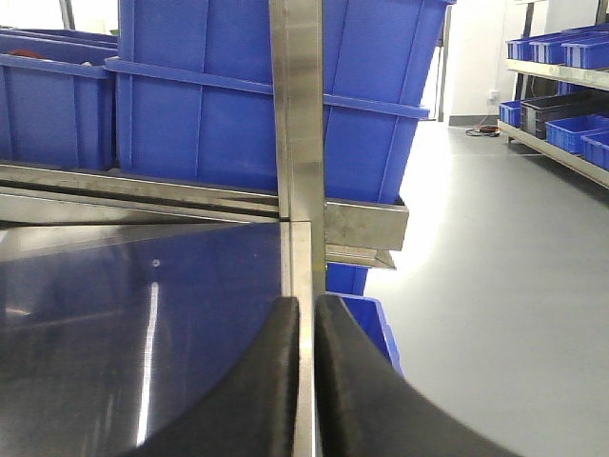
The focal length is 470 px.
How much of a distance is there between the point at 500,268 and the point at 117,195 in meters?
1.904

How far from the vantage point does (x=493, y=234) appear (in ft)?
8.264

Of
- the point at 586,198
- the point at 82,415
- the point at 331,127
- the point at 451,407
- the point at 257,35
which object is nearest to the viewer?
the point at 82,415

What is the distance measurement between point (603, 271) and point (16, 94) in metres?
2.302

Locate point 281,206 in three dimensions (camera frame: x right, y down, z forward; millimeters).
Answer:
(-31, -10, 660)

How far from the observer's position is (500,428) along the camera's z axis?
4.222ft

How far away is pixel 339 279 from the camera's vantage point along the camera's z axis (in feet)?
4.510

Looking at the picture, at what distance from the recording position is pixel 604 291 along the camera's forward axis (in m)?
1.960

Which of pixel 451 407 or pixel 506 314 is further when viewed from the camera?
pixel 506 314

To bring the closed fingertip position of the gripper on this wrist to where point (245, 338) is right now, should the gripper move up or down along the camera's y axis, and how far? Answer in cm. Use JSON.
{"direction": "down", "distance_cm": 7.8}

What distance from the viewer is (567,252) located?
230.4cm

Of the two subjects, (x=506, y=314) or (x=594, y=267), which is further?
(x=594, y=267)

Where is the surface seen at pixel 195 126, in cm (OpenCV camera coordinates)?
(-16.3, -13.1, 71.4)

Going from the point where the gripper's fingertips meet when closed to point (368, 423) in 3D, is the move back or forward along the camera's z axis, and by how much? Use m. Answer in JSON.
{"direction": "back", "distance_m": 0.055}

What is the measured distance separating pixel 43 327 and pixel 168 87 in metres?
0.395

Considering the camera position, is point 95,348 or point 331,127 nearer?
point 95,348

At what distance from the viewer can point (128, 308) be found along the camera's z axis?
45.2 cm

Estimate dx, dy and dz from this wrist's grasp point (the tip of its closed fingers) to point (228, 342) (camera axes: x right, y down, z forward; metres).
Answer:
(-0.063, 0.080, 0.281)

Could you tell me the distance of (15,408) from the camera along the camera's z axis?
332 millimetres

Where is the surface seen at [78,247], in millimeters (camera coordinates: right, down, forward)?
(-283, 43, 597)

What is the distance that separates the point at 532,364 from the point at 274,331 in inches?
66.60

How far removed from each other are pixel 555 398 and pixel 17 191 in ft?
4.818

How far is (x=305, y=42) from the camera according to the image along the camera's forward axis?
573mm

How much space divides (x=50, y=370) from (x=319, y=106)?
0.409m

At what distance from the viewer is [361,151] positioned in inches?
28.53

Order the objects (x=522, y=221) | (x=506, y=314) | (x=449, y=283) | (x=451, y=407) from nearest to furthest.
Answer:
(x=451, y=407)
(x=506, y=314)
(x=449, y=283)
(x=522, y=221)

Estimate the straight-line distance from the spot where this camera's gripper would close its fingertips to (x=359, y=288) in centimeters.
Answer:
126.9
